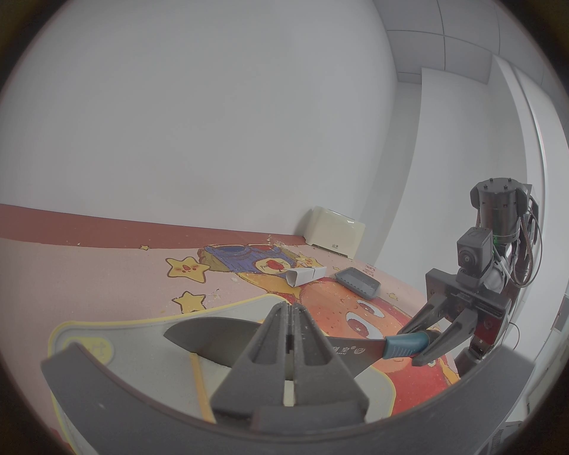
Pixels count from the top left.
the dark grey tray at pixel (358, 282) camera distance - 35.0 cm
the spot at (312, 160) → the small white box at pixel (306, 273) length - 45.8 cm
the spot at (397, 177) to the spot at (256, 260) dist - 143.3 cm
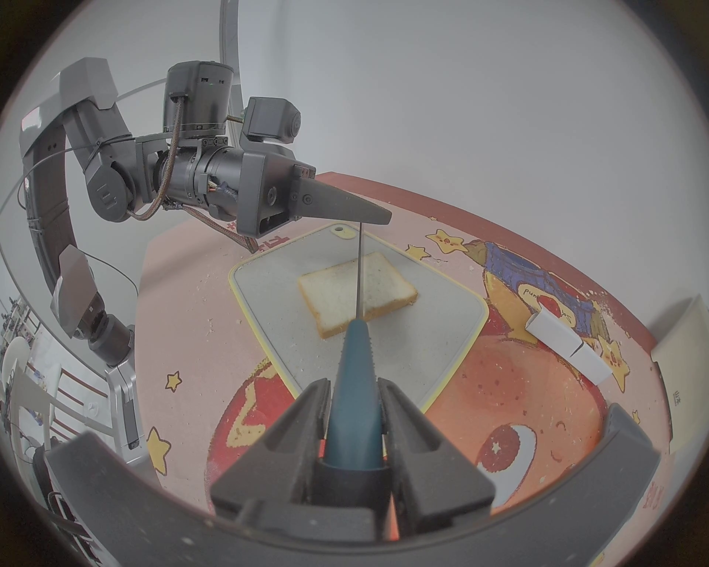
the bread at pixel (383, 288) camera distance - 18.0 cm
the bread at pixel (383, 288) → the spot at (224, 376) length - 16.1 cm
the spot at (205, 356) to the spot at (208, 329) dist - 3.1 cm
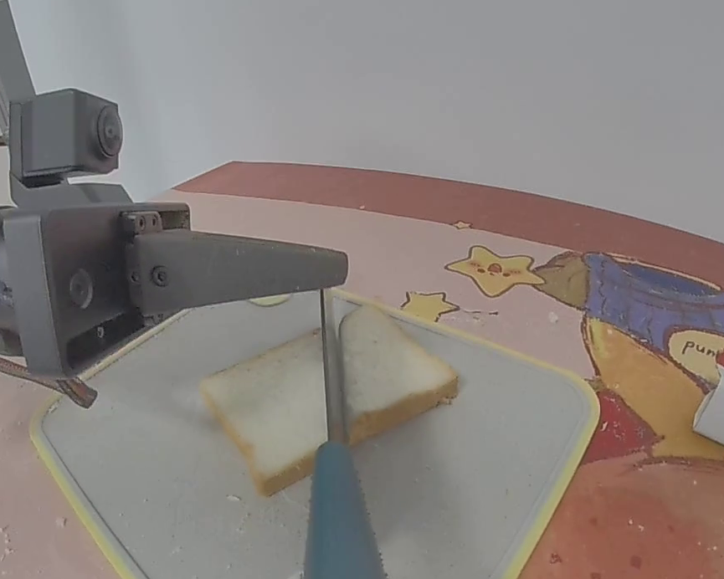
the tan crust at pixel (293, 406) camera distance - 18.1 cm
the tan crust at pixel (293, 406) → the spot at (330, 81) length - 44.3 cm
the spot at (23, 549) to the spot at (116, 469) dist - 5.9 cm
